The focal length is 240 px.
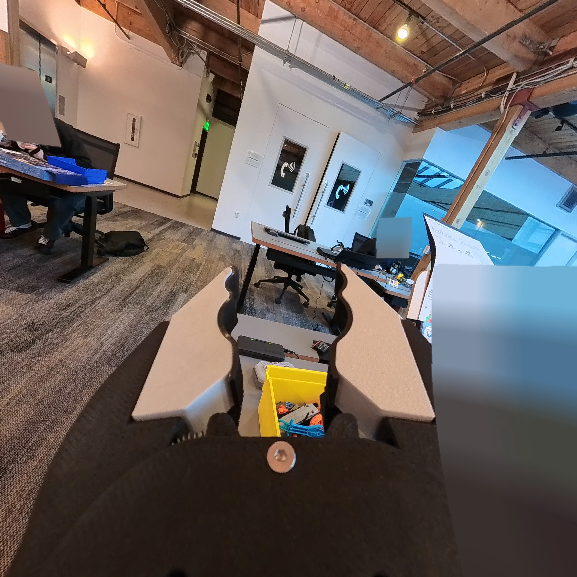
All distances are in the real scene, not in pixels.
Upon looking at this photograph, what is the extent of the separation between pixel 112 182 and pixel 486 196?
5.982 m

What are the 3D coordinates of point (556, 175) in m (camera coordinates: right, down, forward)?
(5.118, -2.159, 4.619)

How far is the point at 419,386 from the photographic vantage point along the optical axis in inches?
2.69

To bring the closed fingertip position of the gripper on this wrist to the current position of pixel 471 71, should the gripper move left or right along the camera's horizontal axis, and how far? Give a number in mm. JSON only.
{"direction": "right", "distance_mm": 2528}

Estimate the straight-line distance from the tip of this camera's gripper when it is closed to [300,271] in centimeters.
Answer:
261.3

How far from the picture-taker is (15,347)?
118.8 cm

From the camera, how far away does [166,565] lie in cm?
3.8

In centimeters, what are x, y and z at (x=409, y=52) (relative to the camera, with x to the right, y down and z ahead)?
(170.7, -333.5, 342.5)

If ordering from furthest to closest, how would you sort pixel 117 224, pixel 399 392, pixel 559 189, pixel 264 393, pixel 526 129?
pixel 559 189 > pixel 526 129 > pixel 117 224 > pixel 264 393 > pixel 399 392

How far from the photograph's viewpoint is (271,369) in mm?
458

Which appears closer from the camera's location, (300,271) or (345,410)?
(345,410)

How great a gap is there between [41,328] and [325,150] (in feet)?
14.901

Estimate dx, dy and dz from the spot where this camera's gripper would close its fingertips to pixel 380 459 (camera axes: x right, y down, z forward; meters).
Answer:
(0.019, 0.049, -0.103)

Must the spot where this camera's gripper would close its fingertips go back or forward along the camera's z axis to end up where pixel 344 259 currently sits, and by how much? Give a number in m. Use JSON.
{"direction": "forward", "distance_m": 1.809}

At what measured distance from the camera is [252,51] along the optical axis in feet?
14.573

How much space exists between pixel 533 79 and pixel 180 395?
13.924ft

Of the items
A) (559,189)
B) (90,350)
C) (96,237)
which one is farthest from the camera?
(559,189)

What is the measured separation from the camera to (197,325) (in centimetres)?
8.9

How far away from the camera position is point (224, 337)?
85 mm

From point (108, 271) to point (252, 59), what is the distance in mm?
3822

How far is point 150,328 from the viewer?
1653 mm

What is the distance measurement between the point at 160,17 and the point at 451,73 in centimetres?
481.2

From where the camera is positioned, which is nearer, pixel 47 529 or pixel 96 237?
pixel 47 529

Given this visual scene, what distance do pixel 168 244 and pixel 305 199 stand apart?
264.8cm

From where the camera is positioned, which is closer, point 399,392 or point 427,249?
point 399,392

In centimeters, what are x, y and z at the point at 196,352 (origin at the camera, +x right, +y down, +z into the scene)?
(-3.0, 2.1, 7.9)

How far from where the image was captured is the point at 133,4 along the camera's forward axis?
14.823 ft
